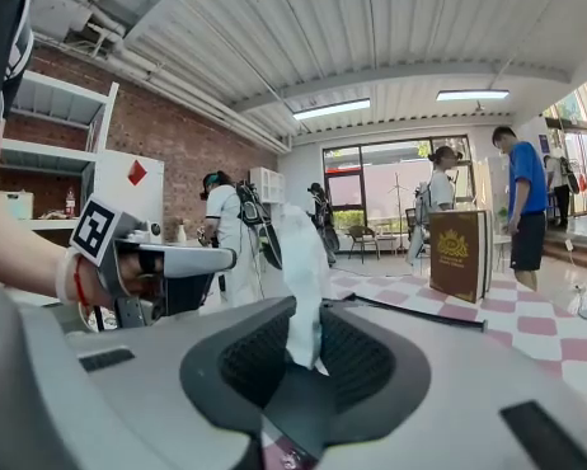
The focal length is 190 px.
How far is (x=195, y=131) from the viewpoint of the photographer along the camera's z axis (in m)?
2.440

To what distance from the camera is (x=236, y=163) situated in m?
3.373

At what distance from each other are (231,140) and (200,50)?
5.679 feet

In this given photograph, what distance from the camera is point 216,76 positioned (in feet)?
6.744

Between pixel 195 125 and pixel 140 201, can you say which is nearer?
pixel 140 201

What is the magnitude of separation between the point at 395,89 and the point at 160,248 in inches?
145.95

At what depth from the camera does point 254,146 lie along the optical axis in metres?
3.855

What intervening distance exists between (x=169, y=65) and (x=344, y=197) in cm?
424.6

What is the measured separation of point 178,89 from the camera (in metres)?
1.774

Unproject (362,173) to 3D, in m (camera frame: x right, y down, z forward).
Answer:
(1.651, -1.443, 4.218)

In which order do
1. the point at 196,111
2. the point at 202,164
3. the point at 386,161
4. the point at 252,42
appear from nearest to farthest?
the point at 252,42 → the point at 196,111 → the point at 202,164 → the point at 386,161

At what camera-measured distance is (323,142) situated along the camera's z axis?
429.6 cm

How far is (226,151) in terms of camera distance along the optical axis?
10.219 feet

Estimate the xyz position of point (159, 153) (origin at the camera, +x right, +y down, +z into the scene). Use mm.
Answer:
(-1695, -952, 2002)

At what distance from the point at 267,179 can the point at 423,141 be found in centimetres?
373.8

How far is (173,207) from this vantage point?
228.9cm

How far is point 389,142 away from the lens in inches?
152.47

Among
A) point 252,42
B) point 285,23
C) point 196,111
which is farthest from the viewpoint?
point 196,111

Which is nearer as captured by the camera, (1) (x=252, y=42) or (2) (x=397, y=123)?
(1) (x=252, y=42)

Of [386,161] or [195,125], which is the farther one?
[386,161]

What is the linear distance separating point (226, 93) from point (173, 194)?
181.4 centimetres

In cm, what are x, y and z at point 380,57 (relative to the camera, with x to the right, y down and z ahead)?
(110.1, -223.4, 166.7)

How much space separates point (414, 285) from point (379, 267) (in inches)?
113.48
